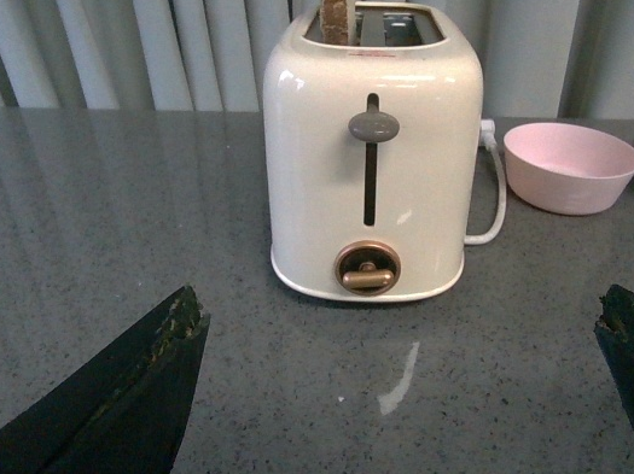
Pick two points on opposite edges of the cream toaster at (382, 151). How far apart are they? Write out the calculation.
True size: about 11.5 cm
Endpoints: (266, 151), (476, 151)
Size in the image = 476 - 266 = 210 px
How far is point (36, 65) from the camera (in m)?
0.603
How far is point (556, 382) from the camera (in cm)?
26.2
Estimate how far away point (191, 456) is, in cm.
22.1
